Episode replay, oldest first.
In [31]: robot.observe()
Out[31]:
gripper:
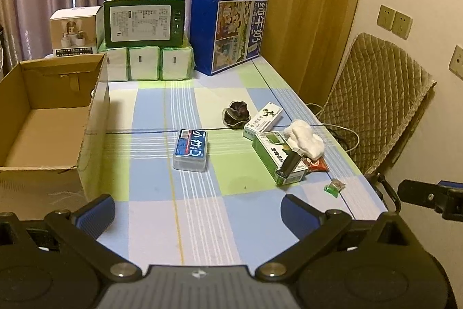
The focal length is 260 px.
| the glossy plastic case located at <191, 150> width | 2.2 in |
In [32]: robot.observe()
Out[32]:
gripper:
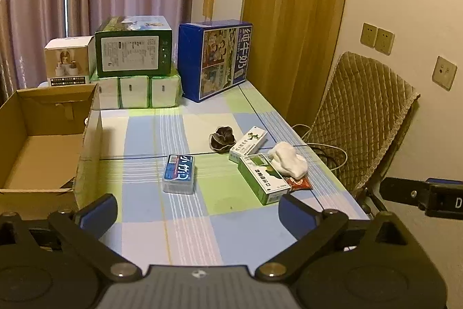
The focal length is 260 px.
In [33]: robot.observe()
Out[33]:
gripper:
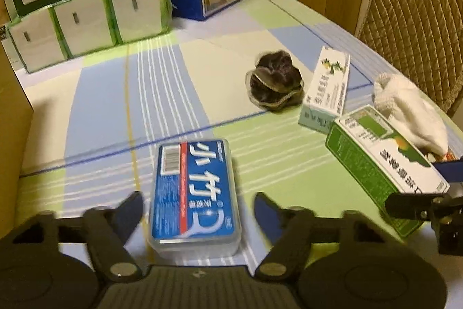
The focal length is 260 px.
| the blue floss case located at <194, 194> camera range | 6.1 in |
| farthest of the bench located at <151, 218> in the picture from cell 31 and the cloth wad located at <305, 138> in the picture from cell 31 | the cloth wad |
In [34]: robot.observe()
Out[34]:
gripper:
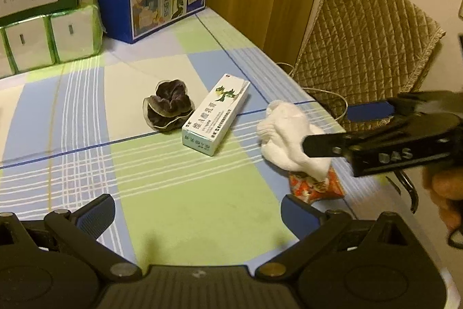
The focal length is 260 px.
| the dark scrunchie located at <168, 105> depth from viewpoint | 11.3 in |
